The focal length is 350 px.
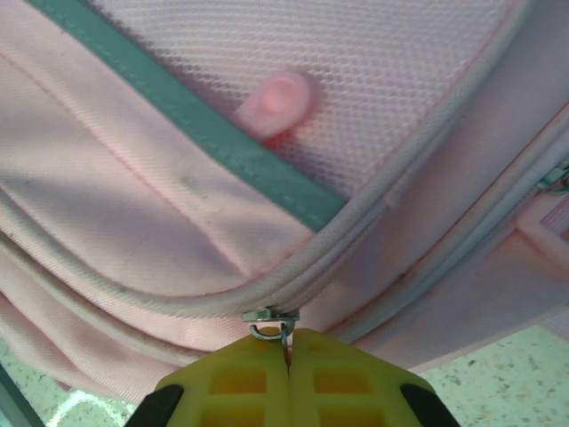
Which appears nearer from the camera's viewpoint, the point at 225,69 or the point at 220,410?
the point at 220,410

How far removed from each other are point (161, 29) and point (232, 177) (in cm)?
4.7

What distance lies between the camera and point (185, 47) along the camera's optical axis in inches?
3.68

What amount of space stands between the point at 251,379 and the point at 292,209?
0.124ft

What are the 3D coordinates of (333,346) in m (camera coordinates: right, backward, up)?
(0.011, -0.078, -0.029)

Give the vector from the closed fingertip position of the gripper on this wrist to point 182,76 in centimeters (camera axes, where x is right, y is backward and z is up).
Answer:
(-2.9, -0.1, 7.3)

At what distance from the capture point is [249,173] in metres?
0.09

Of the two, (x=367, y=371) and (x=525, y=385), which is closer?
(x=367, y=371)

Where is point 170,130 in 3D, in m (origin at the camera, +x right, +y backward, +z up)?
(-0.030, -0.091, 0.023)

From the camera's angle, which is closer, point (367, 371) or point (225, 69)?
point (367, 371)

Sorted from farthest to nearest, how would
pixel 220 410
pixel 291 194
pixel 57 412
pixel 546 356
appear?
pixel 57 412 > pixel 546 356 > pixel 291 194 > pixel 220 410

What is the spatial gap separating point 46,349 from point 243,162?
0.12m

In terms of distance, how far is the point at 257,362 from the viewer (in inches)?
2.84

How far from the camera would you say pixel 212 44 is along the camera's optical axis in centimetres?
9.1

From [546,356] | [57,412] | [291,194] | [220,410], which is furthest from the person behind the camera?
[57,412]

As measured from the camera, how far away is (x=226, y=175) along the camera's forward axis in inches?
3.38

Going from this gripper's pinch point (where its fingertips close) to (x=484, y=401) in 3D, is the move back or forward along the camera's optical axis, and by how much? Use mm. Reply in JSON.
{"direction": "forward", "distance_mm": 74}

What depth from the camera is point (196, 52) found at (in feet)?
0.30

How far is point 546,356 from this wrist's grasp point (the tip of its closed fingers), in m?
0.14

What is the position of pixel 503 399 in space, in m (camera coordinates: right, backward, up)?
(0.104, -0.164, -0.087)

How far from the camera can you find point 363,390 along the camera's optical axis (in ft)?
0.23

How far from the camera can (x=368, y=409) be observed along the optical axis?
0.06 meters

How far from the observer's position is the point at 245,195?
8.5 centimetres

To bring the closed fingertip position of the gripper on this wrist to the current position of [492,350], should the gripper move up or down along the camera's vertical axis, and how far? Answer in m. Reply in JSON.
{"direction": "down", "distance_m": 0.029}

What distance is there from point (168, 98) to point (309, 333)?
0.07 m

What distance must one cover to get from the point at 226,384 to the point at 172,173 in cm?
5.3

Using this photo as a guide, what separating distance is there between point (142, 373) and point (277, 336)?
69 millimetres
